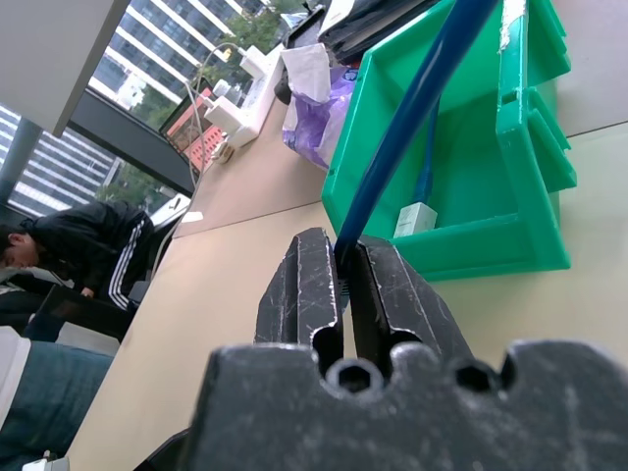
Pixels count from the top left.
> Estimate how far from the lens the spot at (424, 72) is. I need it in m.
0.06 meters
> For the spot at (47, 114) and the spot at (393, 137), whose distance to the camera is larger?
The spot at (47, 114)
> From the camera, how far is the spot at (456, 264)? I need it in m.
0.21 meters
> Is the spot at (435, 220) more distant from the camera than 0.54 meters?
No
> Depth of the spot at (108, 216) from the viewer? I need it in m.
1.59 meters
